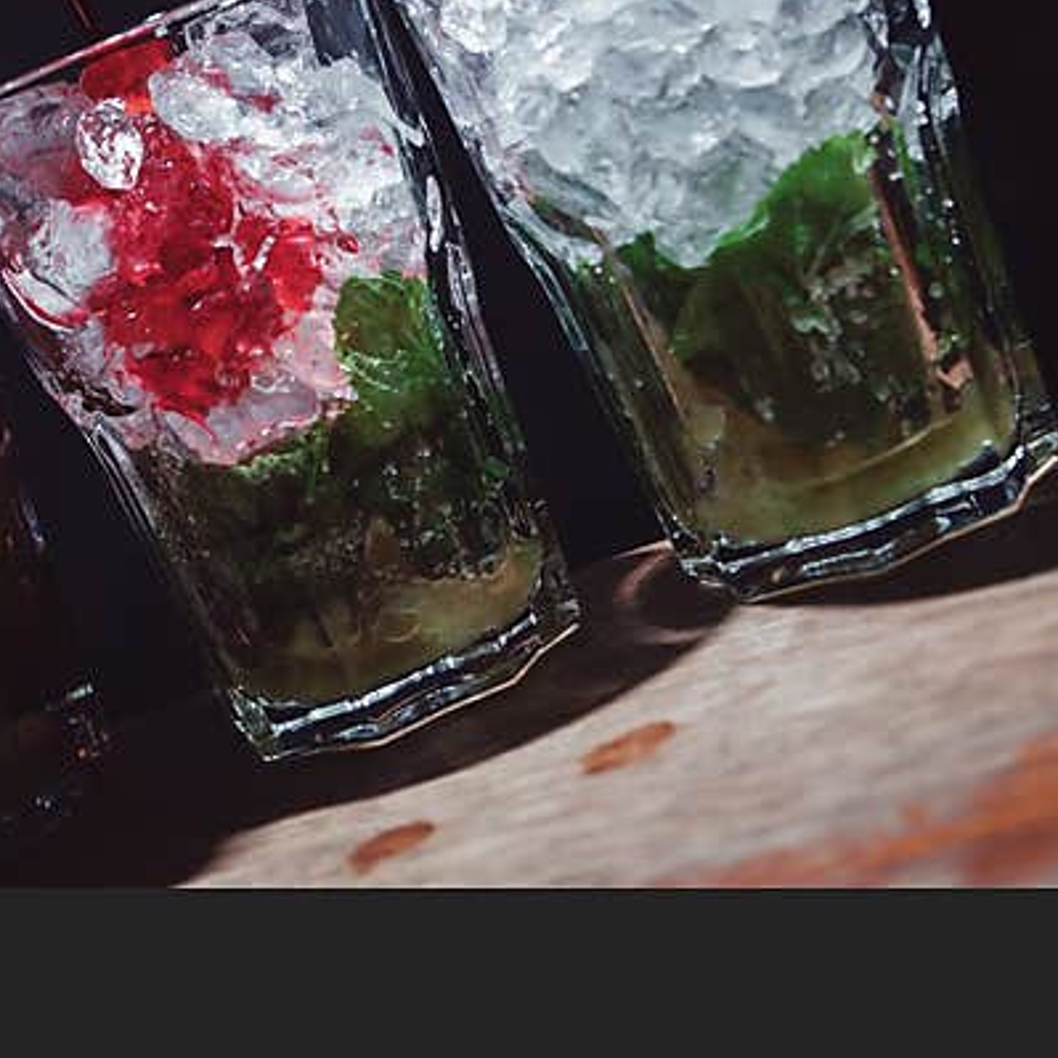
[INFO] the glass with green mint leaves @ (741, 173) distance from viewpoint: 0.46 meters
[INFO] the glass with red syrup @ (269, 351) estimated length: 0.12 meters
